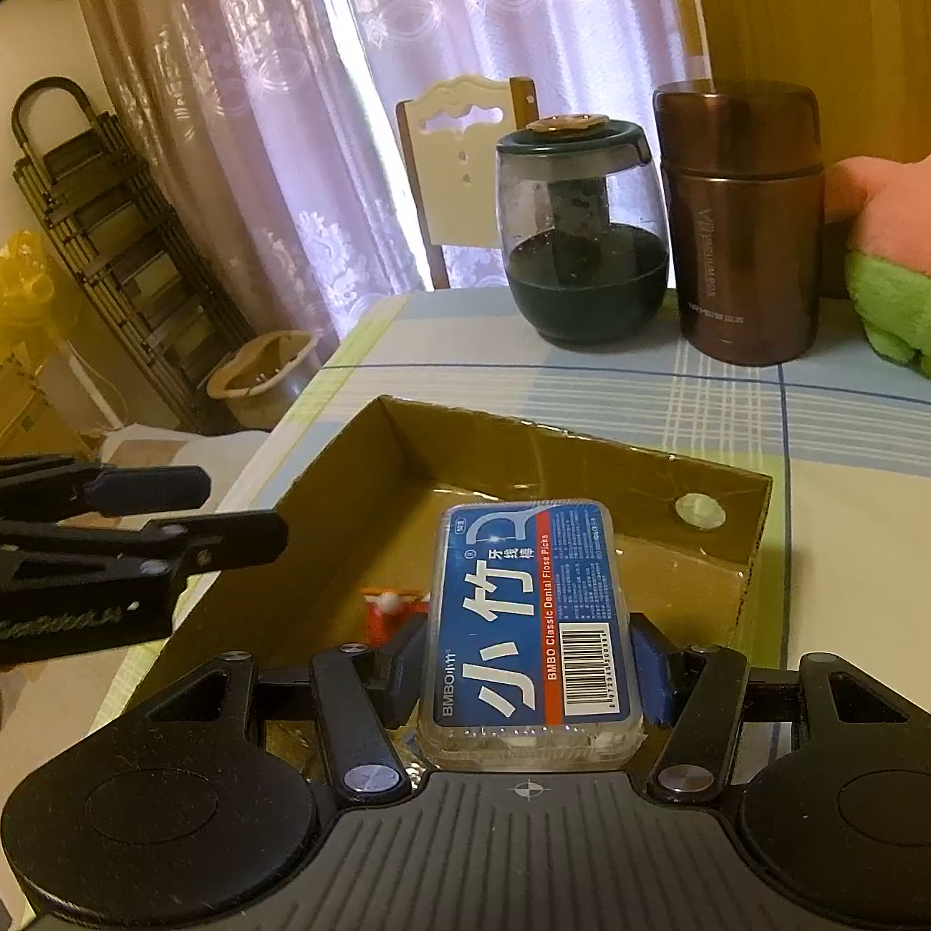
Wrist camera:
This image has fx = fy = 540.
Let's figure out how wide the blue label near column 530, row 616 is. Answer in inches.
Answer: roughly 1.7 in
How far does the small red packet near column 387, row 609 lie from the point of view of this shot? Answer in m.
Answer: roughly 0.232 m
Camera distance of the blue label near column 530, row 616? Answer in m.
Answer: roughly 0.125 m
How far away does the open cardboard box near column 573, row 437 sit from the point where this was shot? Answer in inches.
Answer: roughly 9.6 in
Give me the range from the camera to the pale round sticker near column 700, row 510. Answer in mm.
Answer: roughly 237 mm
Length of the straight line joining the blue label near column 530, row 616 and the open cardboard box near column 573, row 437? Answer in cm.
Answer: roughly 13.3 cm
